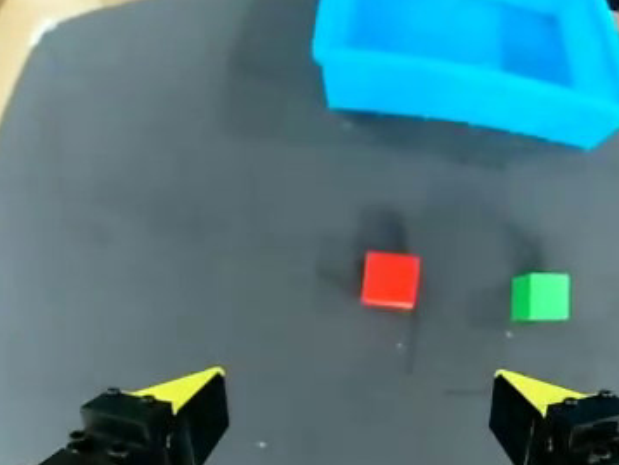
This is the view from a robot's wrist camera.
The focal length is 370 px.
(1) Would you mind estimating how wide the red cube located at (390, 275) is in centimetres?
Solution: 3.1 cm.
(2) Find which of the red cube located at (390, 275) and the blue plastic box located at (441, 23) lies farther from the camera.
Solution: The blue plastic box.
